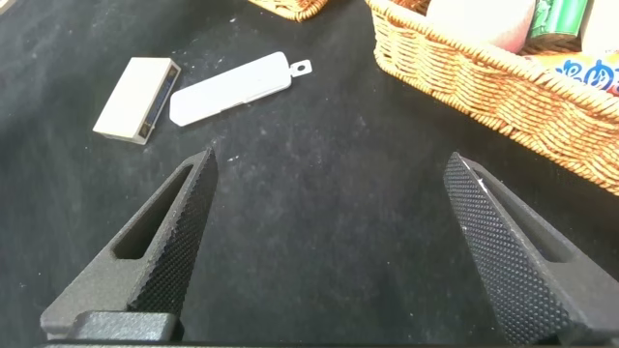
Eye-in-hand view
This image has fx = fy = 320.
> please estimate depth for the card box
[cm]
33.1 cm.
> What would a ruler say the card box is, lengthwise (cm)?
9.9 cm.
